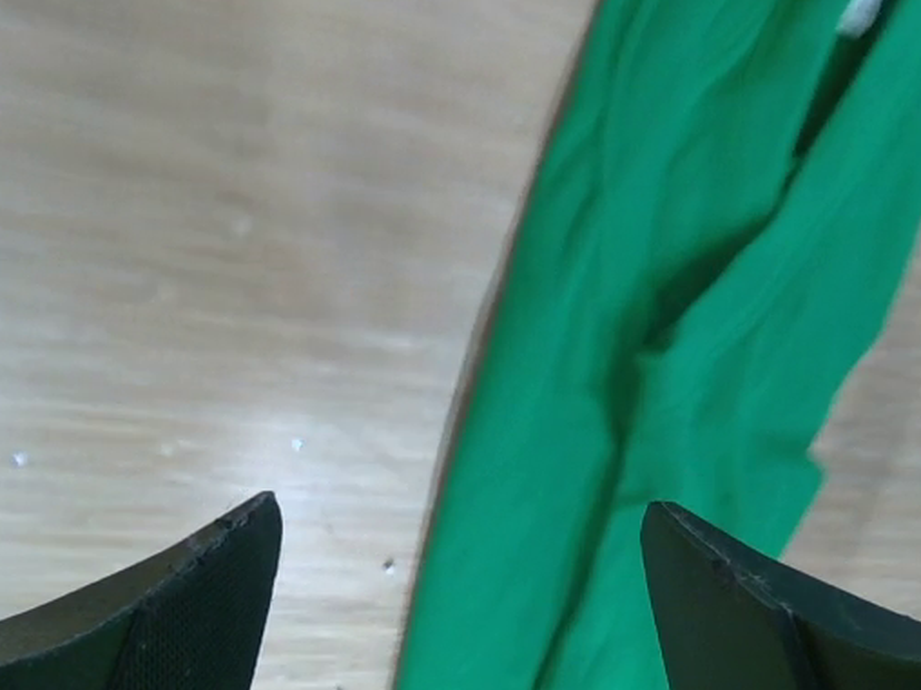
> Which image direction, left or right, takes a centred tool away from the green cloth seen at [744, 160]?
Left.
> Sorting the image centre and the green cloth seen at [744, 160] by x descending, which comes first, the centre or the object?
The object.
